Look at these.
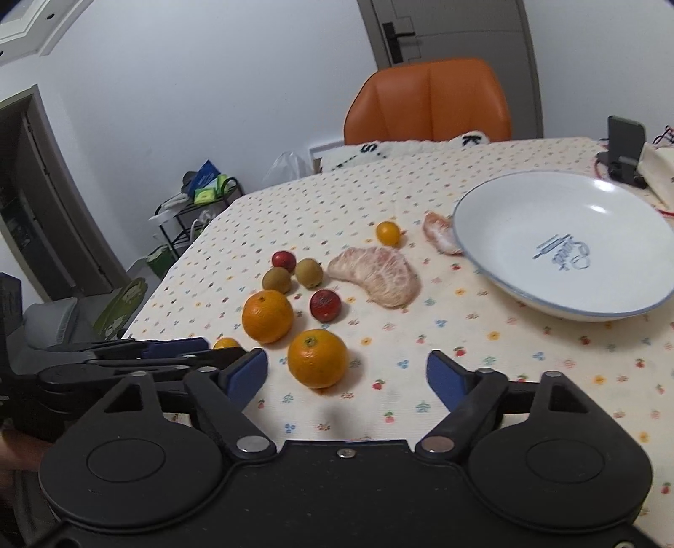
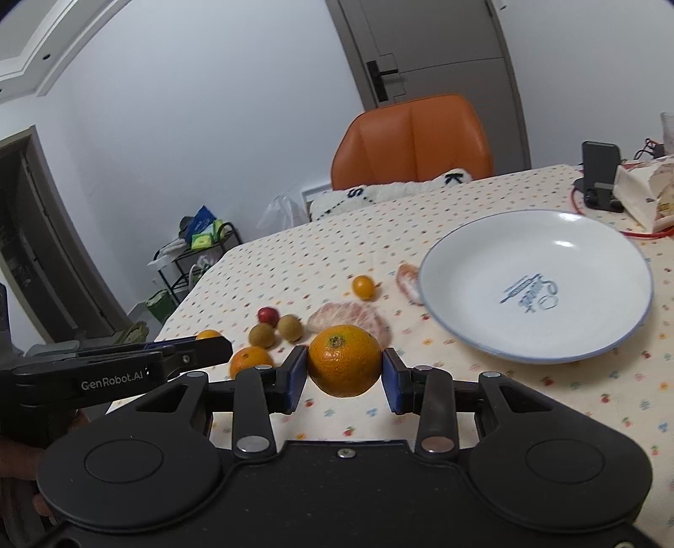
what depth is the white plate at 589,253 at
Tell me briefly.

About 0.233 meters from the camera.

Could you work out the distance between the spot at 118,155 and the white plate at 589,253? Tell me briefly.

Approximately 2.540 meters.

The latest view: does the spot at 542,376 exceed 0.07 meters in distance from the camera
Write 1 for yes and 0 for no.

1

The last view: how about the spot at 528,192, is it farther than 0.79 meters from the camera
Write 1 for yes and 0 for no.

0

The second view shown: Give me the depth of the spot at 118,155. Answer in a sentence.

I'd estimate 1.702 meters.

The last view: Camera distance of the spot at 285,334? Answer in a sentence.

The depth is 0.297 meters.

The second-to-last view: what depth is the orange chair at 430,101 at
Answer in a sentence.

It's 0.742 meters away.

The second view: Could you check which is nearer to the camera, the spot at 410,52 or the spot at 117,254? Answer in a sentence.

The spot at 410,52 is closest.

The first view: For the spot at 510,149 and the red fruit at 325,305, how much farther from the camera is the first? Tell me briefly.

Estimated 0.201 meters.

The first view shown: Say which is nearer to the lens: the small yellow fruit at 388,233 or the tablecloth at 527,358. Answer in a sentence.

That's the tablecloth.

